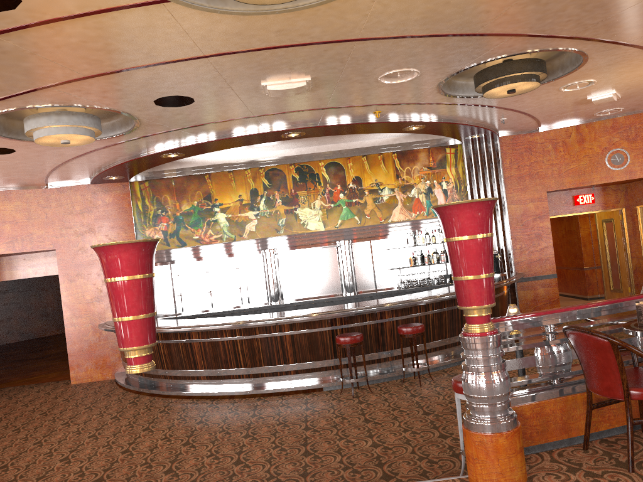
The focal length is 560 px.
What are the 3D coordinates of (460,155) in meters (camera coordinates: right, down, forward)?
(2.63, -1.76, 10.51)

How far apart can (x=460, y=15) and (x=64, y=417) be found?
6.98m

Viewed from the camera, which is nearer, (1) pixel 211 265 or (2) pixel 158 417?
(2) pixel 158 417

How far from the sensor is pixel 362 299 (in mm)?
10212

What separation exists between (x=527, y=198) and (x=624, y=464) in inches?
300

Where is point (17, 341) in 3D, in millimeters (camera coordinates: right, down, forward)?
(-10772, 3272, 19715)

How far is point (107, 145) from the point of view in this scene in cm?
754

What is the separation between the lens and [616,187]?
10736mm

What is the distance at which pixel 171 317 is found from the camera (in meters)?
10.1

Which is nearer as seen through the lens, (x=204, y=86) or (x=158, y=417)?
(x=204, y=86)

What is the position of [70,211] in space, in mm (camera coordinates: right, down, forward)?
(-4539, -678, 10049)

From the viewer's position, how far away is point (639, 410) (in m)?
3.66

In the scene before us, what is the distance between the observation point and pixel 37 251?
32.9 feet

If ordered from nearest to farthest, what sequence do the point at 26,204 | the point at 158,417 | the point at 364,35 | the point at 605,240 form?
the point at 364,35, the point at 158,417, the point at 26,204, the point at 605,240

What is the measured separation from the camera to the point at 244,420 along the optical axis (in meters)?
6.44

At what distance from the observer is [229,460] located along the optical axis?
521cm

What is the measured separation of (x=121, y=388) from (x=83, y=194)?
3.53 m

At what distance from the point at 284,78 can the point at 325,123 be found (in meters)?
2.10

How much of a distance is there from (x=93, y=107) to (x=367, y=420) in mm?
4346

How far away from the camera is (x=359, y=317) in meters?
7.53

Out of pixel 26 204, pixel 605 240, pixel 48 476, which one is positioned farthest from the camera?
pixel 605 240

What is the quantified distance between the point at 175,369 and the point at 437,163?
235 inches

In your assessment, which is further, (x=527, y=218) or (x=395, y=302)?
(x=527, y=218)
